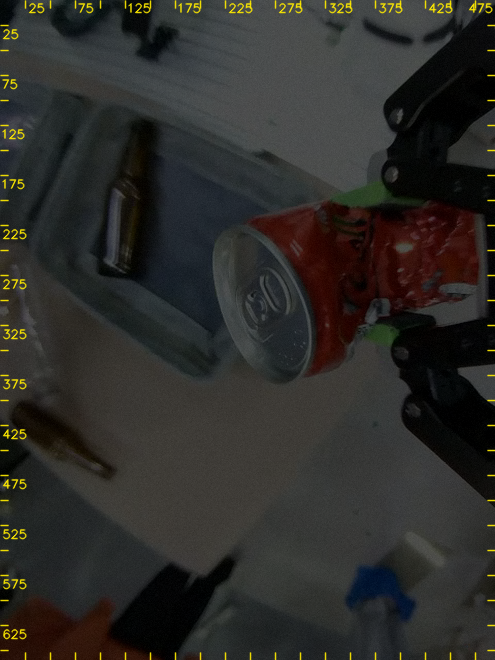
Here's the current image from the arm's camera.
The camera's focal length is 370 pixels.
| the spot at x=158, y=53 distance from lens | 0.536 m |
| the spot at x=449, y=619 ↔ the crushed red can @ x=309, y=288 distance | 2.280 m |
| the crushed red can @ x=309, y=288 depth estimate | 0.106 m |
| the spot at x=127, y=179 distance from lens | 0.396 m |
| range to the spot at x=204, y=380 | 0.362 m |
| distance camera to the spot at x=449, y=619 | 1.376 m |
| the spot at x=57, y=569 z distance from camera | 1.740 m |
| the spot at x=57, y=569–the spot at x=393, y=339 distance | 2.529 m |
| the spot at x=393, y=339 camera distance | 0.105 m |
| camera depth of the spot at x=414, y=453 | 1.312 m |
